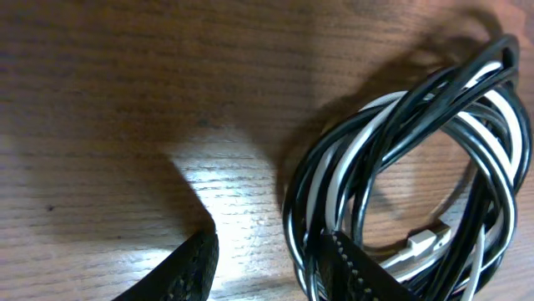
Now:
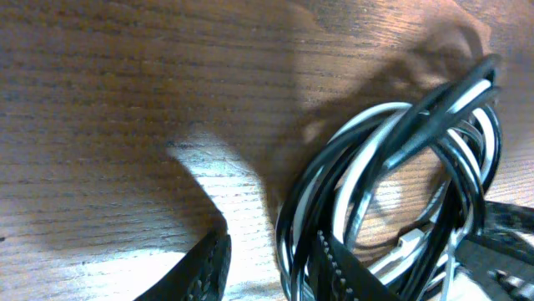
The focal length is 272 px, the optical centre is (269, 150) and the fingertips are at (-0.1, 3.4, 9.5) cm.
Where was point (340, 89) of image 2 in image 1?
[367, 75]
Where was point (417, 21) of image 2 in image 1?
[448, 5]
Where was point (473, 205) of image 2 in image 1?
[502, 198]
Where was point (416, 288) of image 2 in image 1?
[440, 291]
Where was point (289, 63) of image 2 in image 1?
[319, 46]
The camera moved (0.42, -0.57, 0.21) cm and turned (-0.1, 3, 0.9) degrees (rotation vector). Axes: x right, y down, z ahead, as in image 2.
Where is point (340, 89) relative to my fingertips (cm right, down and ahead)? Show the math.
In image 1: (367, 75)
Lens distortion: small
Without the rotation = (367, 75) rotated by (0.1, -3, -0.9) degrees = (350, 74)
Parallax in y = 74 - 89 = -15 px
Pixels from centre = 74 - 150 = -76 px
Depth = (focal length * move down - pixels from centre * move ahead) / parallax = (272 * (-0.57) - (-76) * 0.21) / (-15) = (-155.04 - (-15.96)) / (-15) = -139.08 / (-15) = 9.3 cm
Right of the camera = (x - centre x) * depth / focal length = (340 - 269) * 9.3 / 272 = 2.4 cm
Down from the camera = (y - centre y) * depth / focal length = (89 - 150) * 9.3 / 272 = -2.1 cm
From the fingertips = (right, down, depth) - fingertips = (2.4, -2.1, 9.3) - (-0.1, 3.4, 9.5) = (2.5, -5.5, -0.2) cm
Between the fingers? no
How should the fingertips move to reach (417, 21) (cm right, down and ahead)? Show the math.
In image 1: (448, 5)
Lens distortion: small
Without the rotation = (448, 5) rotated by (0.1, -3, -0.9) degrees = (426, 6)
Parallax in y = 6 - 21 = -15 px
Pixels from centre = 6 - 150 = -144 px
Depth = (focal length * move down - pixels from centre * move ahead) / parallax = (272 * (-0.57) - (-144) * 0.21) / (-15) = (-155.04 - (-30.24)) / (-15) = -124.8 / (-15) = 8.3 cm
Right of the camera = (x - centre x) * depth / focal length = (417 - 269) * 8.3 / 272 = 4.5 cm
Down from the camera = (y - centre y) * depth / focal length = (21 - 150) * 8.3 / 272 = -3.9 cm
From the fingertips = (right, down, depth) - fingertips = (4.5, -3.9, 8.3) - (-0.1, 3.4, 9.5) = (4.6, -7.3, -1.2) cm
Between the fingers? no
